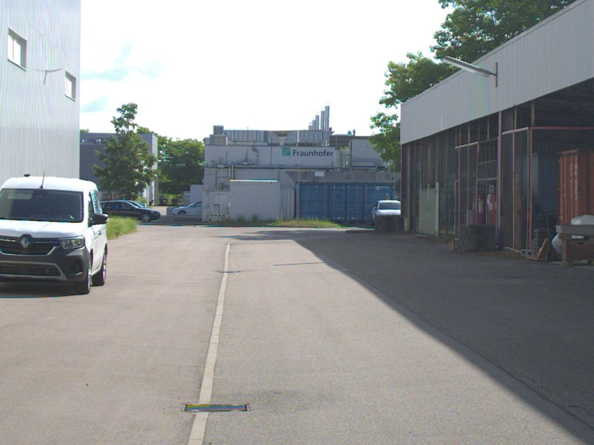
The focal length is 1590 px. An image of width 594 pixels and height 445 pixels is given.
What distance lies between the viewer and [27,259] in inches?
926

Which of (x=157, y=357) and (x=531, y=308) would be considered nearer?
(x=157, y=357)

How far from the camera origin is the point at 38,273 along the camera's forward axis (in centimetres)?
2356

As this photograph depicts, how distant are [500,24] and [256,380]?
61.3 metres

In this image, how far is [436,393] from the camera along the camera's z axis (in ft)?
41.1

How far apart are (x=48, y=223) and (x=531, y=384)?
12660 mm

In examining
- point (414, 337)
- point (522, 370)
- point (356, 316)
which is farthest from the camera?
point (356, 316)

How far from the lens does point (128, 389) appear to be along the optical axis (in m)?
13.1

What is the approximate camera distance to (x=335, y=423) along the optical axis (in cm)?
1108

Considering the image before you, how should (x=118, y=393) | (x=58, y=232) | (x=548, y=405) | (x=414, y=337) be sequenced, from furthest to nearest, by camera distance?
(x=58, y=232)
(x=414, y=337)
(x=118, y=393)
(x=548, y=405)

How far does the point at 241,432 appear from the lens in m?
10.9

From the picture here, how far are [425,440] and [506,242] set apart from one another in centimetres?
3389

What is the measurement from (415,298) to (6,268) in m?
6.14

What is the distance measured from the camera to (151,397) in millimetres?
12576

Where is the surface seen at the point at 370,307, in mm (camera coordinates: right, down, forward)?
(1031, 1180, 22198)

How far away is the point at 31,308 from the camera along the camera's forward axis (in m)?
20.9

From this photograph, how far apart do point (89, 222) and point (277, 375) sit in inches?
420

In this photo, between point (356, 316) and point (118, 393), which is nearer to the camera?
point (118, 393)

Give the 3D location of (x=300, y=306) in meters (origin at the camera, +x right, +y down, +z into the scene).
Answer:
(0.04, 1.20, 22.67)

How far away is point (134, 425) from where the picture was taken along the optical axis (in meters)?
10.9

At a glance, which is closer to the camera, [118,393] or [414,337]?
[118,393]

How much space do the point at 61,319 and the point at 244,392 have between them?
6.85 meters

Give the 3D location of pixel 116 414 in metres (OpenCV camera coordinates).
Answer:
(-1.32, 1.40, 11.57)
